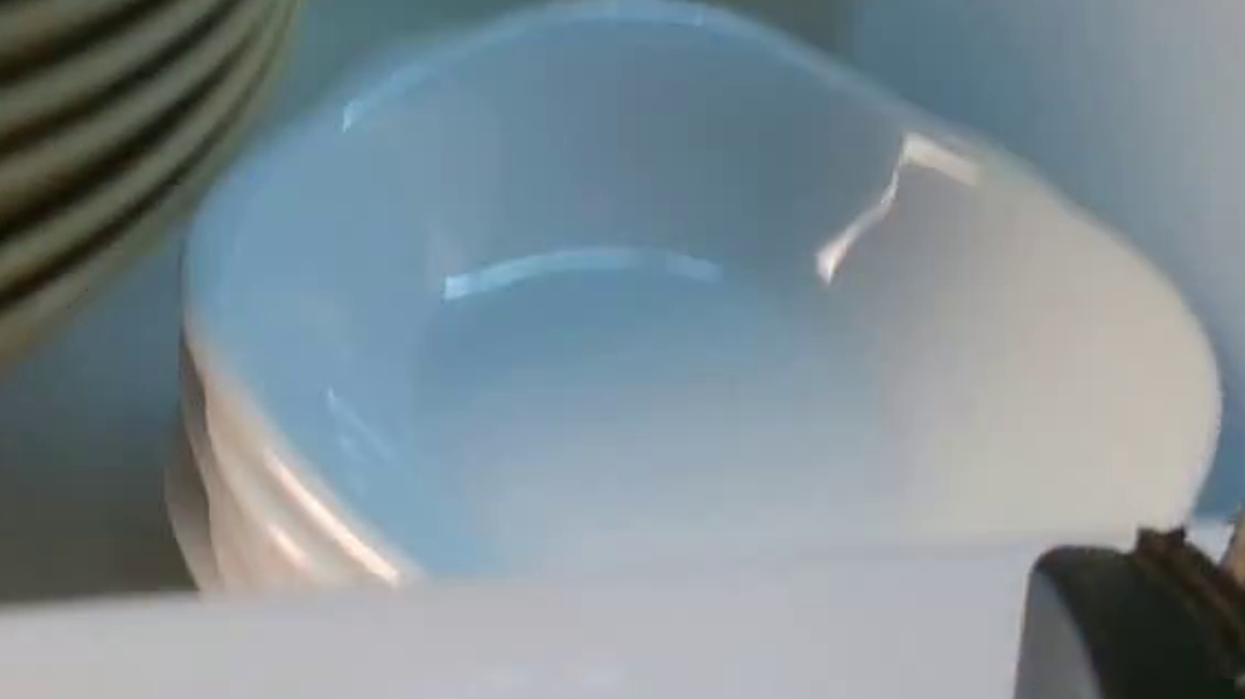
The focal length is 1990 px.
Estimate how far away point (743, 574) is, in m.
0.167
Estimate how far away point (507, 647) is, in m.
0.159
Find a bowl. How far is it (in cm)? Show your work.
Pixel: (642, 314)
Opposite edges: (188, 314), (1124, 244)
Size in pixels = sqrt((1124 - 188)^2 + (314 - 244)^2) = 939 px
True size ≈ 13.9 cm
Distance = focal length * true size / size in pixels = 1990 * 13.9 / 939 = 29.5 cm
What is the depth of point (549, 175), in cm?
30.6
